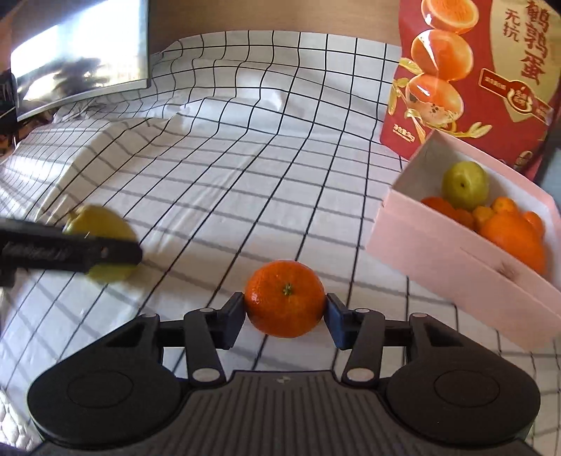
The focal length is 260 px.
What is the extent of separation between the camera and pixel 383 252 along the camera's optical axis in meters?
0.202

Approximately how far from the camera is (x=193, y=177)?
0.295 meters

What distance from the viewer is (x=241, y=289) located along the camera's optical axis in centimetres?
19.0

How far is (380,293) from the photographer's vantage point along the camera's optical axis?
18.9cm

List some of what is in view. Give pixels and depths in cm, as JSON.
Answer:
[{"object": "mandarin", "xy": [285, 298], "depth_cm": 12.0}, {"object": "cloth", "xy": [245, 175], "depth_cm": 29.7}, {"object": "held pear", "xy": [100, 224], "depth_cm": 14.9}, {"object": "green pear", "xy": [464, 185], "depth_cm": 23.5}, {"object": "pink box", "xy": [455, 274], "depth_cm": 16.4}]

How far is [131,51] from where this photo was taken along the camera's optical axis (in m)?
0.290

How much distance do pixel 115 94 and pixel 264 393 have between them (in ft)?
2.065

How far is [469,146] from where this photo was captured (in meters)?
0.253

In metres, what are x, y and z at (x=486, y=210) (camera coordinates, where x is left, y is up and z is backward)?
(-0.218, 0.028, -0.218)

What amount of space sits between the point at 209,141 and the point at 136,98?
0.262m

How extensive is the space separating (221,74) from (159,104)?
0.474ft

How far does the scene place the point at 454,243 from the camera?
6.06 inches

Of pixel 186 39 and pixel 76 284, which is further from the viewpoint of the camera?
pixel 186 39

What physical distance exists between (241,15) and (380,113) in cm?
30.2

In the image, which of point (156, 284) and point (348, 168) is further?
point (348, 168)

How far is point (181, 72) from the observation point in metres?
0.387

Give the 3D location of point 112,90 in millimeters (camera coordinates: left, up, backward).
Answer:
(313, 267, -345)

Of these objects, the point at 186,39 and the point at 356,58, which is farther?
the point at 186,39
